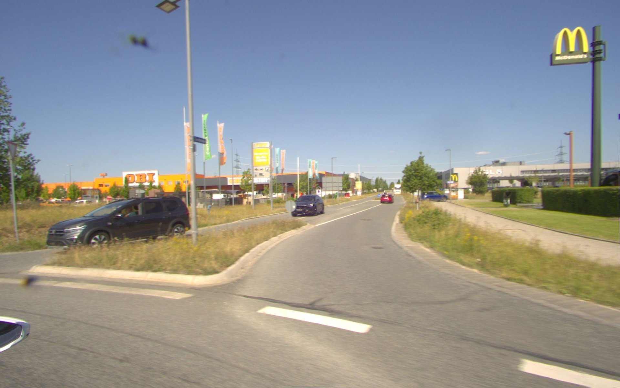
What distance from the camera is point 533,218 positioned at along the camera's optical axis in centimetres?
1680

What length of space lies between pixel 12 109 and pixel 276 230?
2338 centimetres

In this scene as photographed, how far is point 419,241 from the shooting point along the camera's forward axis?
11.7 meters

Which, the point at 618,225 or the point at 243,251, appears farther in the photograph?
the point at 618,225

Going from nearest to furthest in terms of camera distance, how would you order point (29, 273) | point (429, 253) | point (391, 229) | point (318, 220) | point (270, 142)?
1. point (29, 273)
2. point (429, 253)
3. point (391, 229)
4. point (318, 220)
5. point (270, 142)

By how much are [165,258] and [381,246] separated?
655 cm

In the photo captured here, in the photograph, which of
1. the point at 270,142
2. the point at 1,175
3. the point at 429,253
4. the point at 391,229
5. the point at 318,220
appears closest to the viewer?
the point at 429,253

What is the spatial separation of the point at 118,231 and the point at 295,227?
7.01 metres

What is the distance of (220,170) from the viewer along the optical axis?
35.3 meters

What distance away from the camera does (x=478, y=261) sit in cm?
781

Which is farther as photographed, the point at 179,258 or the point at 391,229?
the point at 391,229

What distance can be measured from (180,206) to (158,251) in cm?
546

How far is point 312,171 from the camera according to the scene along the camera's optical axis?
77901 millimetres

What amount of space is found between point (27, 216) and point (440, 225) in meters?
18.8

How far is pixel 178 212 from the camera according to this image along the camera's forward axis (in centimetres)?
1225

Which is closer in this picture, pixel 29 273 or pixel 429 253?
pixel 29 273

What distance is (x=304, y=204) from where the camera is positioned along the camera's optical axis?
23.9 m

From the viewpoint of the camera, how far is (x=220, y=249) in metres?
7.40

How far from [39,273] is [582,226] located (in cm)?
1802

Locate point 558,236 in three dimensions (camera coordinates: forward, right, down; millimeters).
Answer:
(10920, 8557, 1222)

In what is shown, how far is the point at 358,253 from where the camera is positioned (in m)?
9.08

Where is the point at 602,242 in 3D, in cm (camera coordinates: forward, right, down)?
(952, 877, 121)

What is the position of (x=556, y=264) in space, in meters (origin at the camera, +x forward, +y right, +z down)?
(6.99, 5.42, 1.36)
